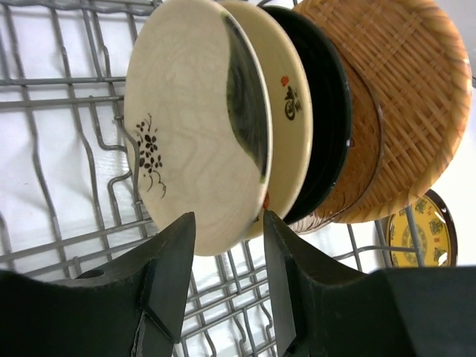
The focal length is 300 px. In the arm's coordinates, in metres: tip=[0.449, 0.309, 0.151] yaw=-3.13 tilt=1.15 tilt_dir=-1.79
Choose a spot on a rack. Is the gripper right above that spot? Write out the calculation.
Rack: at (73, 213)
Spot straight below the gripper: (219, 220)
Offset right in the image ≈ -0.076 m
Offset up in the image ≈ 0.010 m
Image right, in the arm's axes = (cos(yaw), sin(yaw)) = (cos(-3.13), sin(-3.13)) = (-1.000, -0.012)
Image up, in the arm's axes = (-sin(yaw), cos(yaw)) = (0.012, -1.000)
Move = offset right × image right + offset up × image up = -0.076 × (-1.000, -0.012) + 0.010 × (0.012, -1.000) = (0.076, -0.009) m
New position = tip + move = (0.449, 0.309) + (0.076, -0.009) = (0.525, 0.300) m
Length of the move = √(0.076² + (-0.009)²) = 0.077 m
Lined up (within 0.02 m)? 0.077 ≥ 0.02, so no
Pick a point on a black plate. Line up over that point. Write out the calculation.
Black plate: at (324, 70)
Spot straight below the gripper: (219, 220)
Offset right in the image ≈ 0.039 m
Offset up in the image ≈ 0.075 m
Image right, in the arm's axes = (cos(yaw), sin(yaw)) = (cos(-3.13), sin(-3.13)) = (-1.000, -0.012)
Image up, in the arm's axes = (-sin(yaw), cos(yaw)) = (0.012, -1.000)
Move = offset right × image right + offset up × image up = 0.039 × (-1.000, -0.012) + 0.075 × (0.012, -1.000) = (-0.038, -0.075) m
New position = tip + move = (0.449, 0.309) + (-0.038, -0.075) = (0.411, 0.234) m
Length of the move = √((-0.038)² + (-0.075)²) = 0.084 m
Lined up before the move (within 0.02 m)? 0.084 ≥ 0.02, so no
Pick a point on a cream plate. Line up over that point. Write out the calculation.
Cream plate: at (197, 114)
Spot straight below the gripper: (219, 220)
Offset right in the image ≈ -0.014 m
Offset up in the image ≈ 0.059 m
Image right, in the arm's axes = (cos(yaw), sin(yaw)) = (cos(-3.13), sin(-3.13)) = (-1.000, -0.012)
Image up, in the arm's axes = (-sin(yaw), cos(yaw)) = (0.012, -1.000)
Move = offset right × image right + offset up × image up = -0.014 × (-1.000, -0.012) + 0.059 × (0.012, -1.000) = (0.015, -0.059) m
New position = tip + move = (0.449, 0.309) + (0.015, -0.059) = (0.464, 0.250) m
Length of the move = √(0.015² + (-0.059)²) = 0.061 m
Lined up before the move (within 0.02 m)? 0.061 ≥ 0.02, so no
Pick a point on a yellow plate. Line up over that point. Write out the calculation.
Yellow plate: at (433, 221)
Spot straight below the gripper: (219, 220)
Offset right in the image ≈ 0.366 m
Offset up in the image ≈ 0.018 m
Image right, in the arm's axes = (cos(yaw), sin(yaw)) = (cos(-3.13), sin(-3.13)) = (-1.000, -0.012)
Image up, in the arm's axes = (-sin(yaw), cos(yaw)) = (0.012, -1.000)
Move = offset right × image right + offset up × image up = 0.366 × (-1.000, -0.012) + 0.018 × (0.012, -1.000) = (-0.366, -0.022) m
New position = tip + move = (0.449, 0.309) + (-0.366, -0.022) = (0.083, 0.287) m
Length of the move = √((-0.366)² + (-0.022)²) = 0.367 m
Lined up before the move (within 0.02 m)? 0.367 ≥ 0.02, so no
